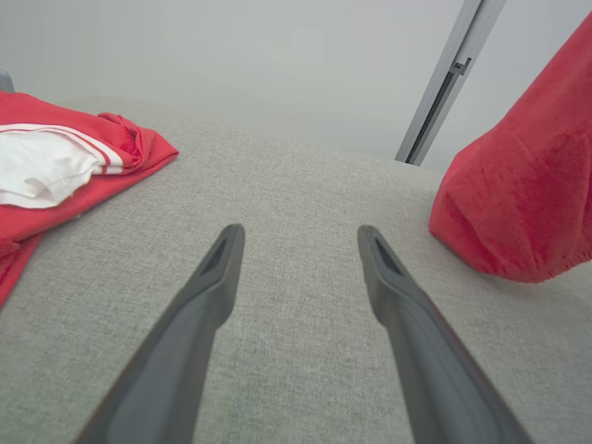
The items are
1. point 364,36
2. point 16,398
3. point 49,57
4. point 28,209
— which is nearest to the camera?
point 16,398

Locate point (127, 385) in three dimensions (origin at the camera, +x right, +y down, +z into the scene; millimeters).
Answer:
(-31, 30, 57)

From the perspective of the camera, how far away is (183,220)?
0.757ft

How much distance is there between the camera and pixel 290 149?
36.7 cm

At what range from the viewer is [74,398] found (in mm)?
138

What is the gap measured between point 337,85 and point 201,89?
0.311 m

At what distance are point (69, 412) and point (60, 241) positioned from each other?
11.0 cm

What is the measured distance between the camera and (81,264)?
18.8cm

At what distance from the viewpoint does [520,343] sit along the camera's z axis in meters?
0.199

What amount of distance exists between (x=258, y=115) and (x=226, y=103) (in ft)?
0.253

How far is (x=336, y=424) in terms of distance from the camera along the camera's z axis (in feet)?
0.486

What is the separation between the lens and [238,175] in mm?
297

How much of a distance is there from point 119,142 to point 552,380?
362 mm

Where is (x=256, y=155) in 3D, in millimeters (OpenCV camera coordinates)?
(-44, -74, 339)

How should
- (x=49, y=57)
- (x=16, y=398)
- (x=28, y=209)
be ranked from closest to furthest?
1. (x=16, y=398)
2. (x=28, y=209)
3. (x=49, y=57)

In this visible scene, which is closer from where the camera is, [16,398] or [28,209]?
[16,398]

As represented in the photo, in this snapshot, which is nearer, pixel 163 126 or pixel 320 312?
pixel 320 312

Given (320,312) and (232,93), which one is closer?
(320,312)

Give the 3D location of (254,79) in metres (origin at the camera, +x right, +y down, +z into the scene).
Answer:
(-0.090, -0.317, 0.663)

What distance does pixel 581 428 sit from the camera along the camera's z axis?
6.39 inches

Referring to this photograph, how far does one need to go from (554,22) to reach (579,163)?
0.617 m

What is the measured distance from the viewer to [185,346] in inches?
2.58

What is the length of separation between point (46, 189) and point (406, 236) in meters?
0.266
